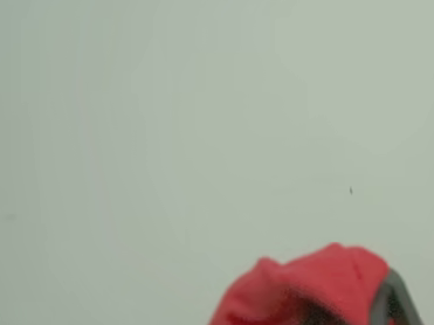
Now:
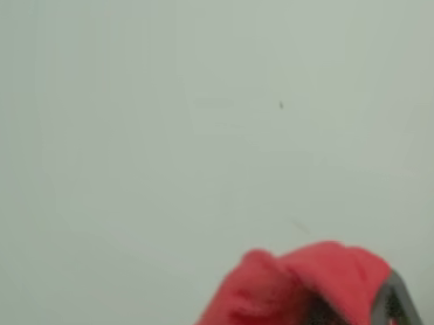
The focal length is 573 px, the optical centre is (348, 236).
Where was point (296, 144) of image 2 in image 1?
[364, 227]
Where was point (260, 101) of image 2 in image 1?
[330, 183]
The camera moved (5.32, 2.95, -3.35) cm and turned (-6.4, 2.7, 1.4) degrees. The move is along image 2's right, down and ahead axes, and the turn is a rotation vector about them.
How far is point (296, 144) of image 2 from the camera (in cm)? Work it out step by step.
Match in image 1: (364, 227)
Lens distortion: small
With the camera's turn undone = (364, 227) rotated by (6.4, -2.7, -1.4) degrees = (336, 163)
Parallax in x = 336 - 296 = 40 px
Pixels from centre = 336 - 348 = -12 px
Depth = (focal length * move right - pixels from centre * move ahead) / parallax = (573 * 5.32 - (-12) * (-3.35)) / 40 = (3048.36 - 40.2) / 40 = 3008.16 / 40 = 75.2 cm
